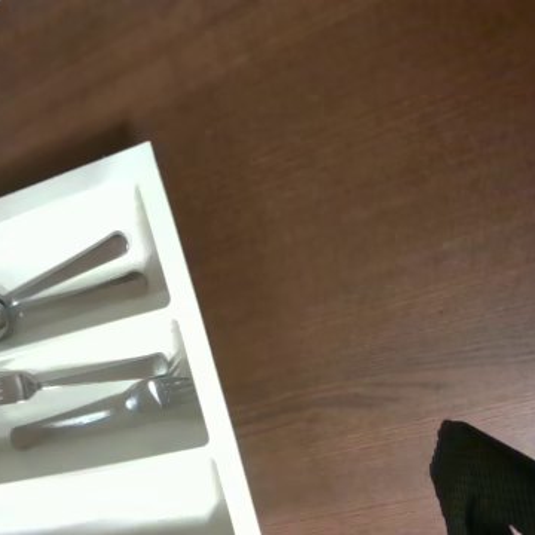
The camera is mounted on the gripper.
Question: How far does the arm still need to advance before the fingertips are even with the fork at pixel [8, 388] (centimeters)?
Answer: ~26.8 cm

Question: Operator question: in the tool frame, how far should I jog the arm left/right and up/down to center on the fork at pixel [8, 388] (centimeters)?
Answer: Left by 17.2 cm, down by 20.4 cm

